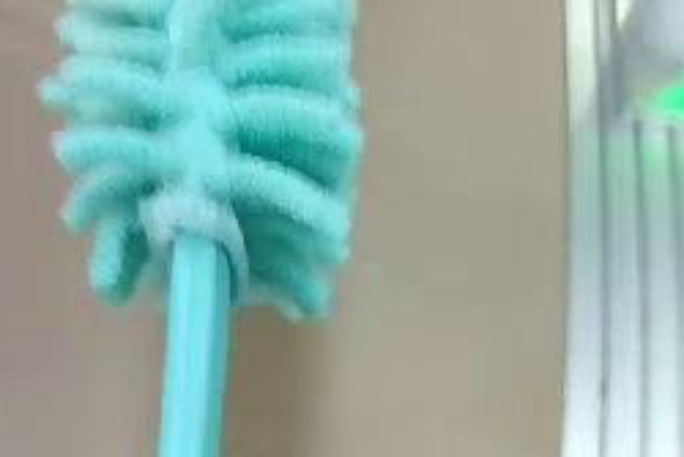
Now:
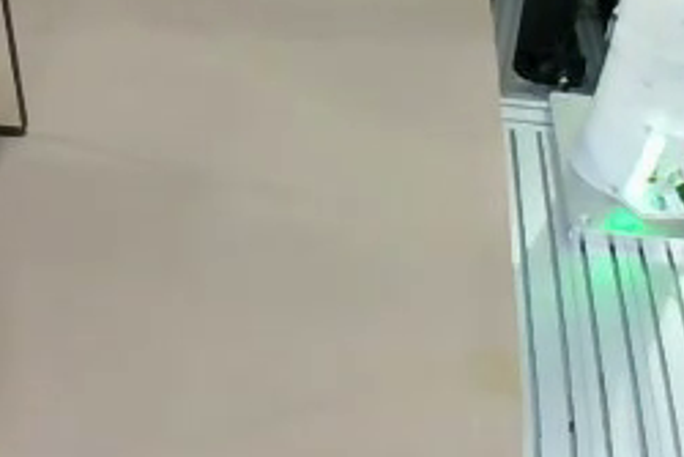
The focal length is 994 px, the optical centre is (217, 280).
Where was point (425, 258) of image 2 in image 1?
[453, 223]
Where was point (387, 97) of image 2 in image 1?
out of view
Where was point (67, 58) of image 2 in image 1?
out of view
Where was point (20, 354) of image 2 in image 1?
out of view
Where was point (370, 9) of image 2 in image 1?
out of view
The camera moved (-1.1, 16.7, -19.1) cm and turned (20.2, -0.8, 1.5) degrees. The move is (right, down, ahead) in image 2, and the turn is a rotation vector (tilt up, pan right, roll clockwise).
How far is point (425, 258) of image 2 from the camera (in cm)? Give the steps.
Match in image 1: (453, 223)
Lens distortion: small
With the camera's turn undone = (453, 223) rotated by (-20.2, 0.8, -1.5) degrees = (481, 576)
Shift in y = 576 - 258 = 318 px
Pixels from centre = 576 - 280 = 296 px
Depth = (focal length × move down - pixels from centre × move ahead) / shift = (994 × 16.7 - 296 × (-19.1)) / 318 = (16599.8 - (-5653.6)) / 318 = 22253.4 / 318 = 70.0 cm
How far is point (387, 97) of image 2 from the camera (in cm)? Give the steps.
Match in image 1: out of view, so can't triangulate
Depth ≈ 84.8 cm
